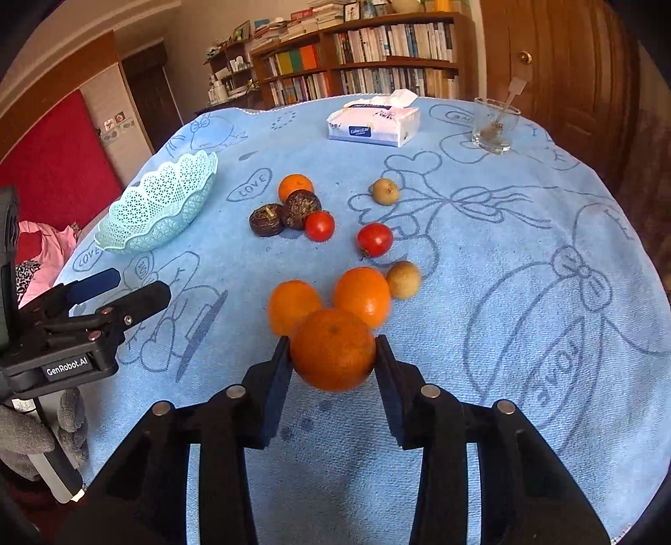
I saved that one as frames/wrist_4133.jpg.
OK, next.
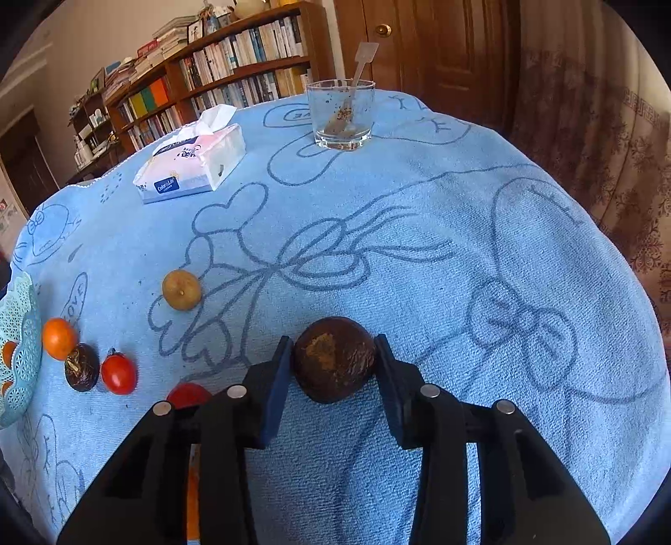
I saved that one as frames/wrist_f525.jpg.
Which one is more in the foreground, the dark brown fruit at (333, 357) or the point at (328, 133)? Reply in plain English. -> Out of the dark brown fruit at (333, 357) and the point at (328, 133), closest to the camera is the dark brown fruit at (333, 357).
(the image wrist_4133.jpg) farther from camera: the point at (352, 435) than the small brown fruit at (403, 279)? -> No.
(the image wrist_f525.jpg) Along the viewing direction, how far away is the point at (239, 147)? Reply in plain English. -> In camera coordinates, the point at (239, 147) has a depth of 26.8 centimetres.
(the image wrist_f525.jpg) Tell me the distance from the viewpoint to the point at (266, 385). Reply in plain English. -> The camera depth at the point at (266, 385) is 7.9 centimetres.
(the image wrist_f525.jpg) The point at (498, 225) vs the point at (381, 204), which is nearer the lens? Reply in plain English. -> Comparing the point at (498, 225) with the point at (381, 204), the nearer to the camera is the point at (498, 225).
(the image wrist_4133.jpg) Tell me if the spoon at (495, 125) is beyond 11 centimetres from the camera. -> Yes.
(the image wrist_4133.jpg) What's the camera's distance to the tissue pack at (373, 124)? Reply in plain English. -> The tissue pack at (373, 124) has a depth from the camera of 32.3 centimetres.
